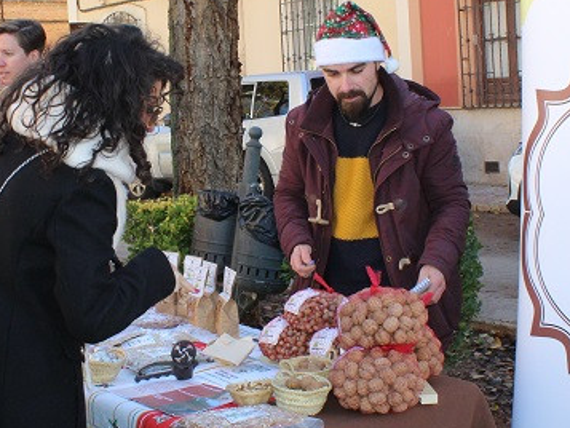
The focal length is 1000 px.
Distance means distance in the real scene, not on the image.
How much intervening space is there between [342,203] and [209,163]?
233 centimetres

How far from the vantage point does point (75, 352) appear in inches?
90.3

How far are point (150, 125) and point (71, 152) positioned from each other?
266 mm

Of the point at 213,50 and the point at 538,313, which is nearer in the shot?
the point at 538,313

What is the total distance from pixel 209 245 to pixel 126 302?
1648 millimetres

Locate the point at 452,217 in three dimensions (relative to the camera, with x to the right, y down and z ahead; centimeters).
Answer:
(52, 1, 317)

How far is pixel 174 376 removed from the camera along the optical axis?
2.80 m

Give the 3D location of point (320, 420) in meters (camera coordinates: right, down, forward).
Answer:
(0.08, 0.48, 2.37)

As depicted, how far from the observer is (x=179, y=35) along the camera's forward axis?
5.48 metres

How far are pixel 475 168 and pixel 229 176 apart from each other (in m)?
8.97

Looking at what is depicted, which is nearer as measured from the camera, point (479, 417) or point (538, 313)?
point (479, 417)

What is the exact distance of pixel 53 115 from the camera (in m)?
2.15

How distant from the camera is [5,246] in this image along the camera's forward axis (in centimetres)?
220

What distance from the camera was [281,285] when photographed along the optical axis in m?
3.68

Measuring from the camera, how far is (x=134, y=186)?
7.54 feet

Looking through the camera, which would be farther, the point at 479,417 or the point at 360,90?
the point at 360,90

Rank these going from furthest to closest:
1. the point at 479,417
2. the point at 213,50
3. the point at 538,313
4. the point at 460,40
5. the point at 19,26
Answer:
the point at 460,40 > the point at 213,50 > the point at 19,26 > the point at 538,313 > the point at 479,417

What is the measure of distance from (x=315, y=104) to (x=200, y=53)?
228 cm

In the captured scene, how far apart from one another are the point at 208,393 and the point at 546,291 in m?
1.07

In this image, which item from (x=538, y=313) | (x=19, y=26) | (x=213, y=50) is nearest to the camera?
(x=538, y=313)

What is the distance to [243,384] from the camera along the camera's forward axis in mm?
2547

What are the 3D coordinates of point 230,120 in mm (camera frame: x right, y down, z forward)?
(-302, -518, 5534)

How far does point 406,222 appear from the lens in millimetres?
3146
